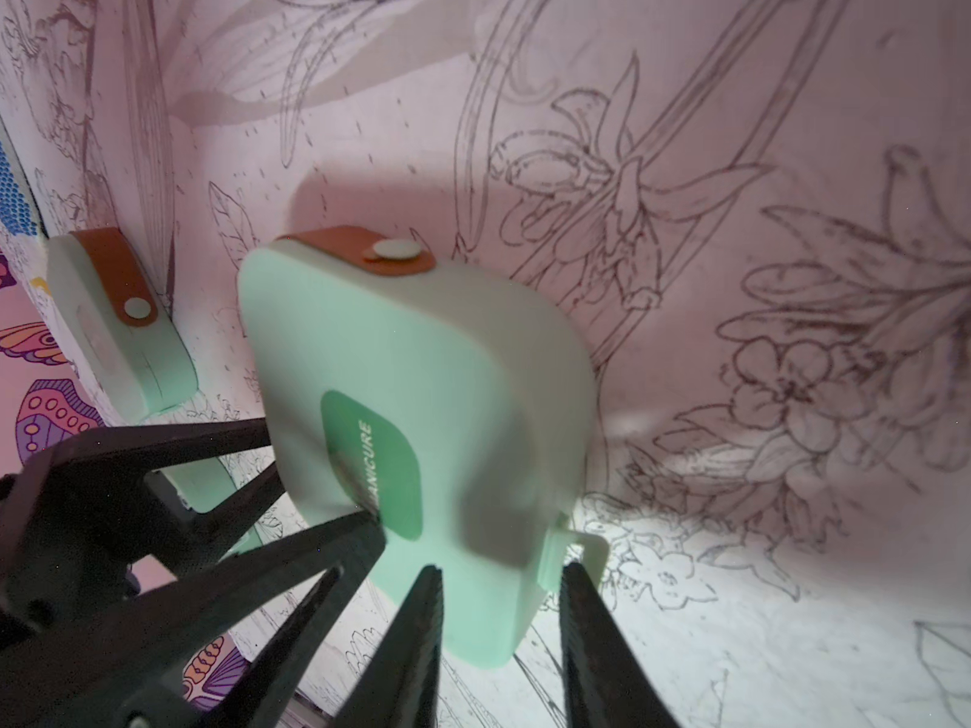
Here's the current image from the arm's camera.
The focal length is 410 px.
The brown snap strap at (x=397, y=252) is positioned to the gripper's left.
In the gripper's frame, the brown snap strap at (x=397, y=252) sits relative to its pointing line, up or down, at 64 millimeters up.
